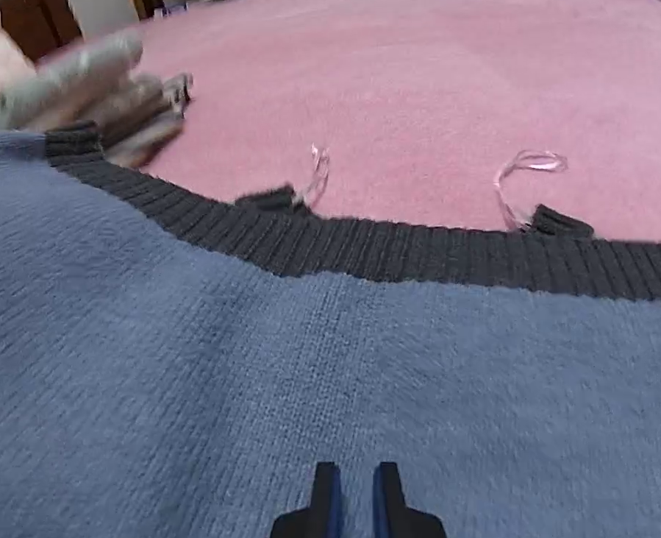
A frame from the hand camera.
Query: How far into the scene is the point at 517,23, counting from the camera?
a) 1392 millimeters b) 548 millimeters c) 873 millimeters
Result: b) 548 millimeters
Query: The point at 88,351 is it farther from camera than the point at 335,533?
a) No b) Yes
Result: b) Yes
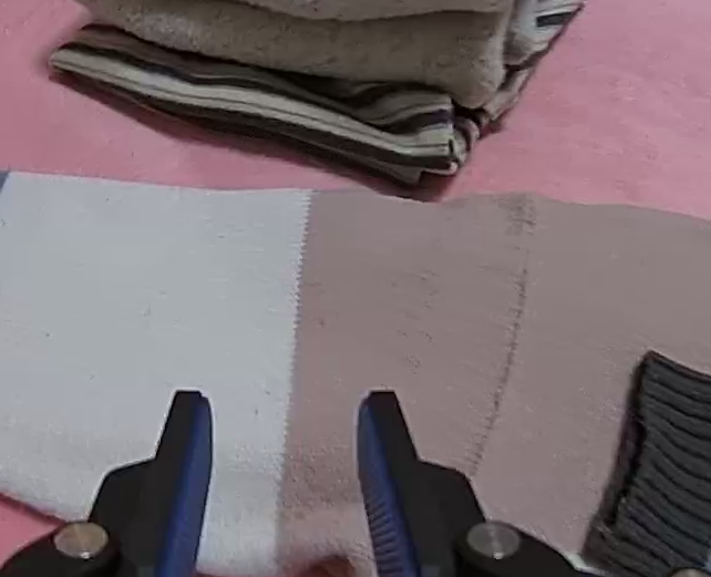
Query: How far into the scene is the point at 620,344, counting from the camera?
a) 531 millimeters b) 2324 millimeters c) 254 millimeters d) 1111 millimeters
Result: c) 254 millimeters
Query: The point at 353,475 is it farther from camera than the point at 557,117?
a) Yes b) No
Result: b) No
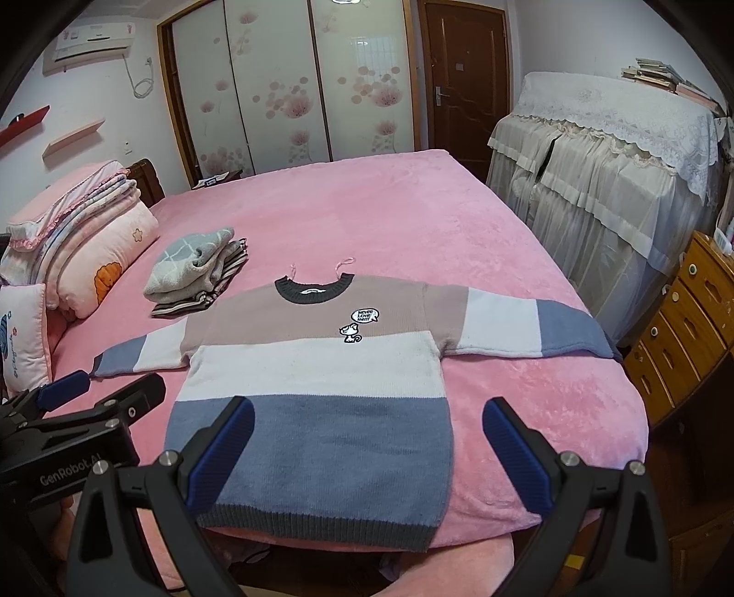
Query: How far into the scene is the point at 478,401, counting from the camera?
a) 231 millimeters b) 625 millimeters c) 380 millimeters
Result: c) 380 millimeters
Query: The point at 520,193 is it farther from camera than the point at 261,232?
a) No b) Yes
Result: b) Yes
